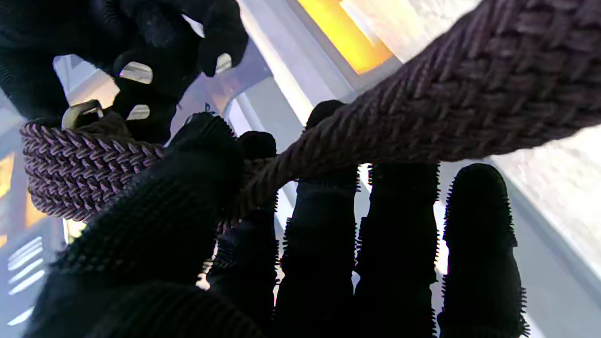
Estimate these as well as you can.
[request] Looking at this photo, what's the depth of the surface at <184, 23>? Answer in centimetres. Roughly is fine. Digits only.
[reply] 19
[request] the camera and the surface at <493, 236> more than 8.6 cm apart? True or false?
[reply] true
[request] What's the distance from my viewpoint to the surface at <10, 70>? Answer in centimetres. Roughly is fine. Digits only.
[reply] 17
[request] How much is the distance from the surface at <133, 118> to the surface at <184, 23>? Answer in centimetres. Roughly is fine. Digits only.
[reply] 6
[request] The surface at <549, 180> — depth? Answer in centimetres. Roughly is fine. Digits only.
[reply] 31
